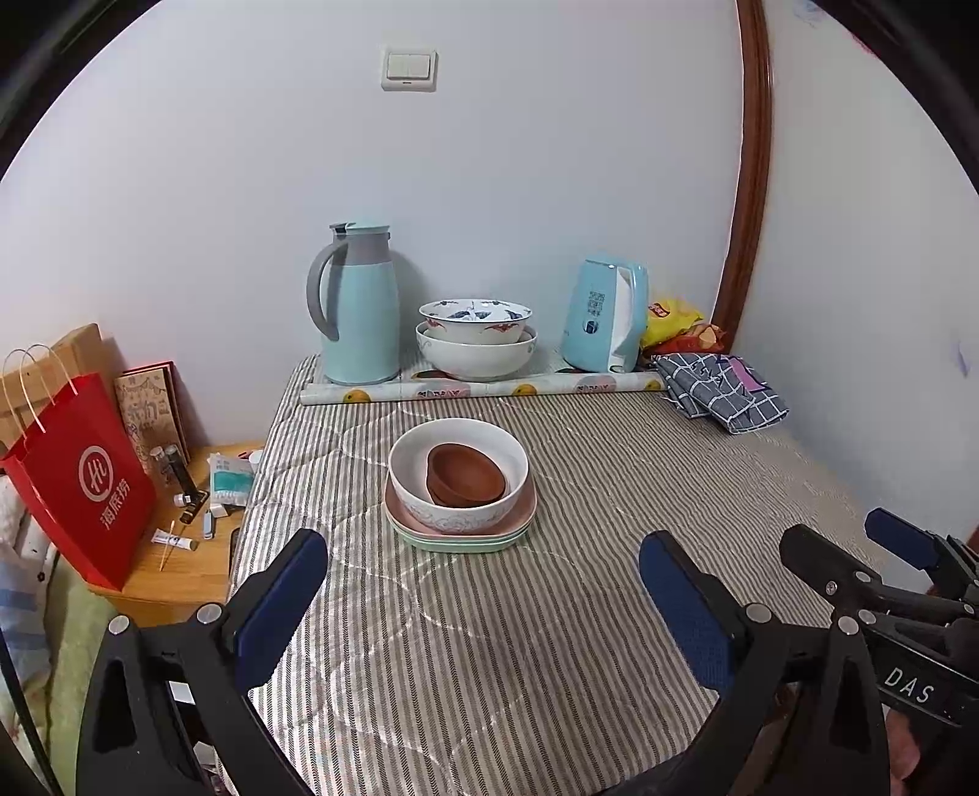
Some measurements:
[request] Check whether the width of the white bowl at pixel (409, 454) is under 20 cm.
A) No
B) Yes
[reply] B
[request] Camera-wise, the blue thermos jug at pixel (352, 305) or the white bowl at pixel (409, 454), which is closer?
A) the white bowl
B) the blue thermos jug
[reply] A
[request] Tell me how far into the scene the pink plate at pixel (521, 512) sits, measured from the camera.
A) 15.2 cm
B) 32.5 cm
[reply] B
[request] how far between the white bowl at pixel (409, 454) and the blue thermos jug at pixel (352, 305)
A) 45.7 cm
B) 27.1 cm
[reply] B
